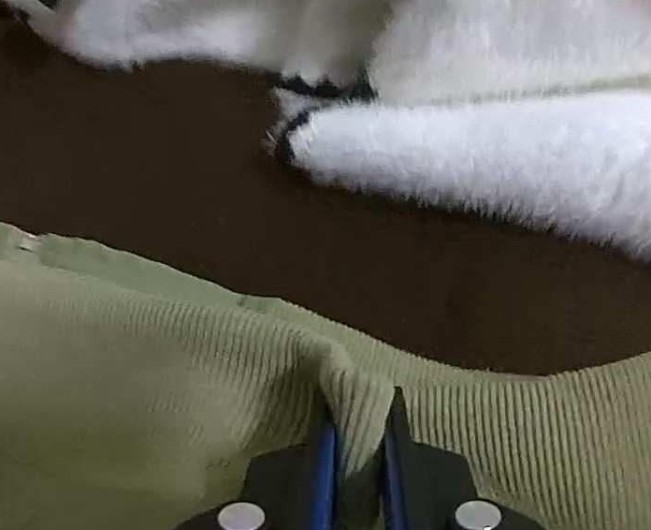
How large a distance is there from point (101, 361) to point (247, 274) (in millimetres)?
60

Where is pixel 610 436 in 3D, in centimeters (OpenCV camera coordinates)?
(6.5, 4.0, 11.5)

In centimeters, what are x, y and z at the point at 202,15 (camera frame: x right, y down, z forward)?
(-5.6, -11.0, 23.3)

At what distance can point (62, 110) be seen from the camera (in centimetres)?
24.4

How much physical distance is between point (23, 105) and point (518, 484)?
271 millimetres

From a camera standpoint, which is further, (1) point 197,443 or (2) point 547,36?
(2) point 547,36

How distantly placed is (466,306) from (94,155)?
0.525 feet

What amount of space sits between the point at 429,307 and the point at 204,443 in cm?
7.9

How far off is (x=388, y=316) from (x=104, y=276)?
8.7 centimetres

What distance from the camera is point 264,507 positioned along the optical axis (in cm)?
8.3

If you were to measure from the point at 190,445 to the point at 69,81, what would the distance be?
0.213 m

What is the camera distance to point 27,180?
0.221 m

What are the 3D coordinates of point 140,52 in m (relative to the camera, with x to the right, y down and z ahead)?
(-0.089, -0.100, 0.249)

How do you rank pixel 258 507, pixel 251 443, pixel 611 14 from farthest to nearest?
pixel 611 14 → pixel 251 443 → pixel 258 507

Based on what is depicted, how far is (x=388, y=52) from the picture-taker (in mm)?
179

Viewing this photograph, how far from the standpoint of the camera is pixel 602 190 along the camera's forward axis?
160 millimetres

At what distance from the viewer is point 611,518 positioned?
0.104 meters

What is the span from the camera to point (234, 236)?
190 millimetres

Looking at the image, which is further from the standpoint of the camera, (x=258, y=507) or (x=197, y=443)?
(x=197, y=443)

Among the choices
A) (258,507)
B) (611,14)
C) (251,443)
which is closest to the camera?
(258,507)

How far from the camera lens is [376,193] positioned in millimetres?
189

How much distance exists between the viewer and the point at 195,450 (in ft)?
0.392

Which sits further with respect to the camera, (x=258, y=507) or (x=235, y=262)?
(x=235, y=262)
